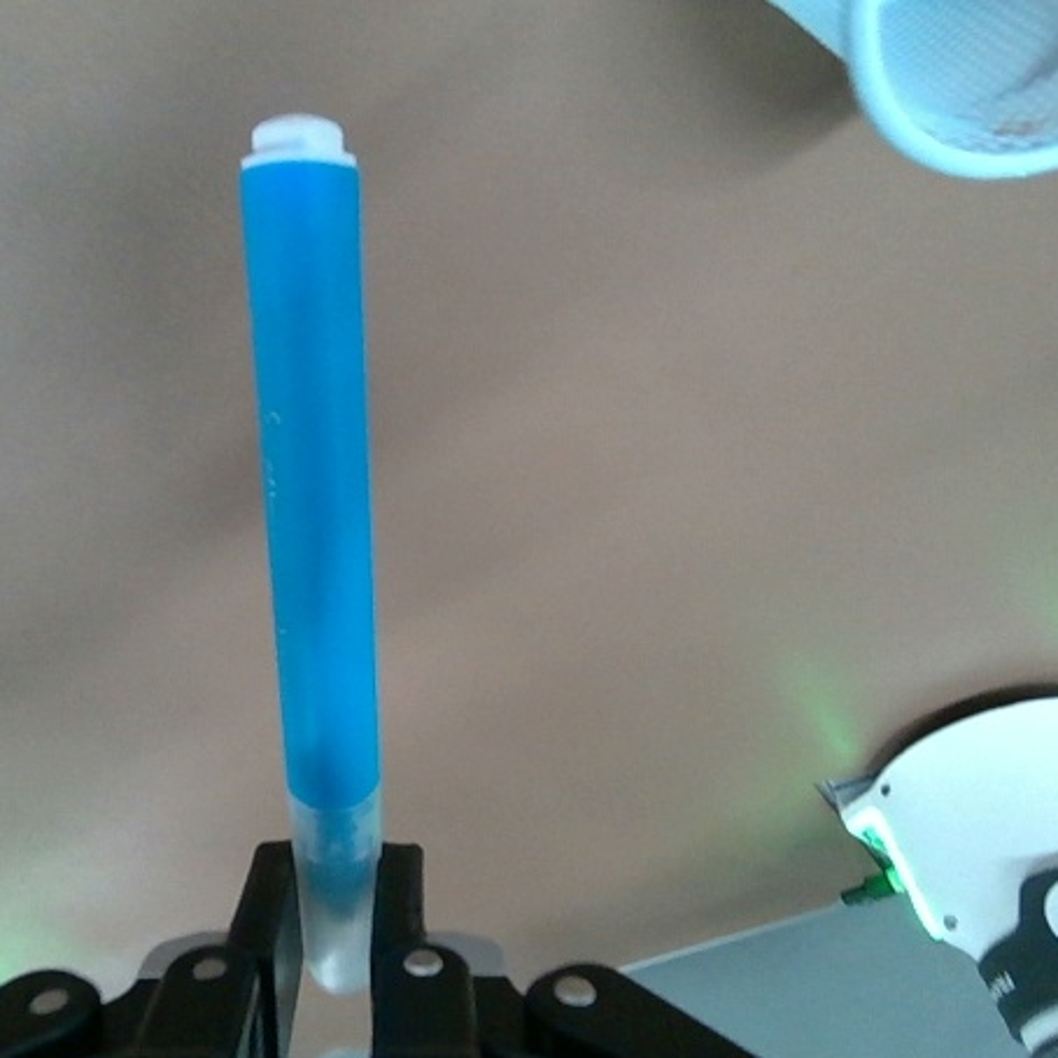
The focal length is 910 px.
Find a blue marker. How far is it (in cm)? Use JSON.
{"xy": [301, 180], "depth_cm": 10.6}
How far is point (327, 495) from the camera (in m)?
0.121
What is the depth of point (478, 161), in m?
0.277
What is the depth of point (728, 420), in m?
0.354
